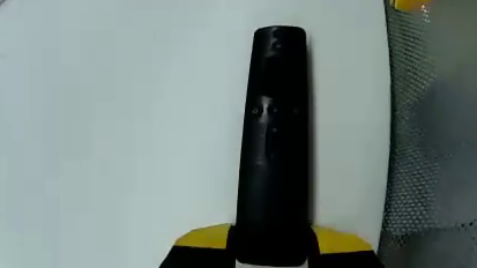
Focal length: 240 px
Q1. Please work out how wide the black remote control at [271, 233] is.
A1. Maybe 3.4 centimeters.

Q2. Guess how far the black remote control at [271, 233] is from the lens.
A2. Somewhere near 10.3 centimeters.

